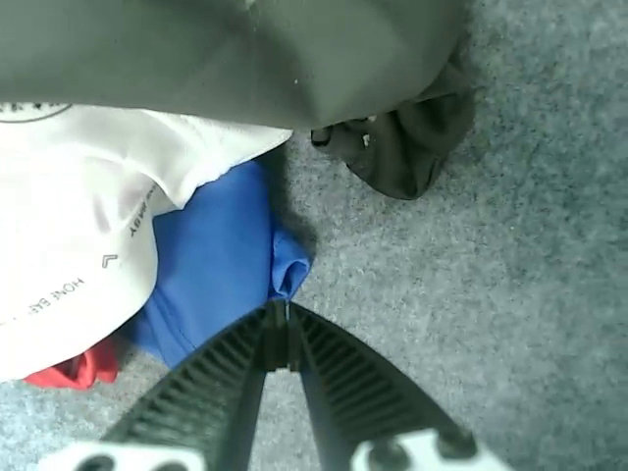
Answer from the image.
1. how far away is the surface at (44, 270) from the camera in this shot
13.4 cm
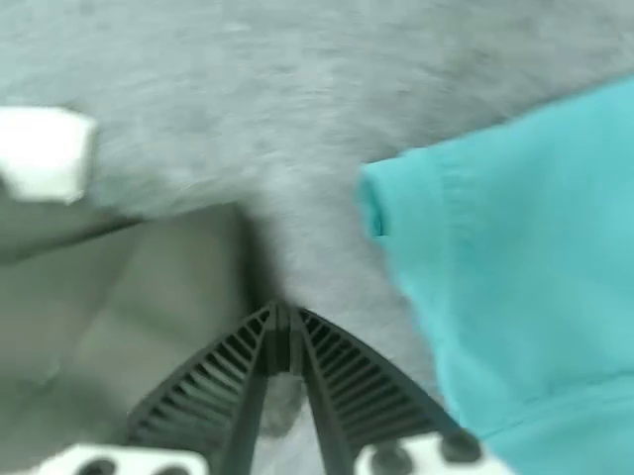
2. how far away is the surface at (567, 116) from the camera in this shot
20.2 cm
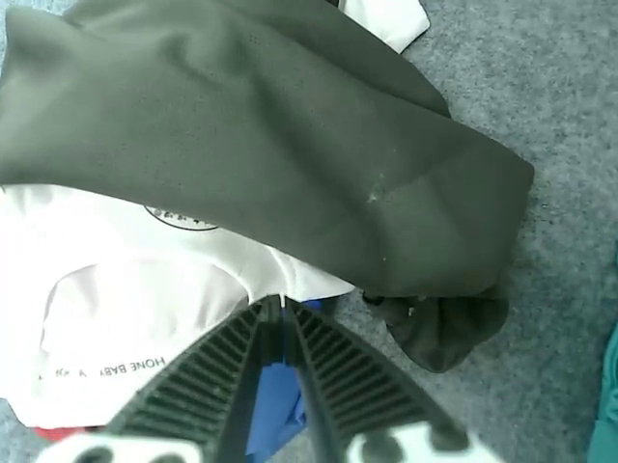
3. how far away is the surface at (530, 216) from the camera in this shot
22.3 cm
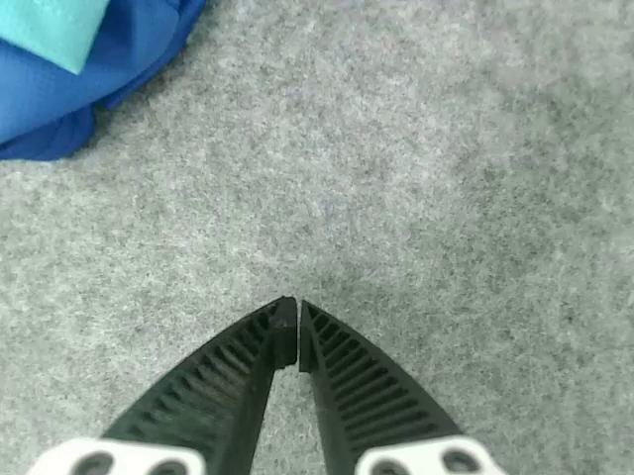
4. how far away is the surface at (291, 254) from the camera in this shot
13.9 cm
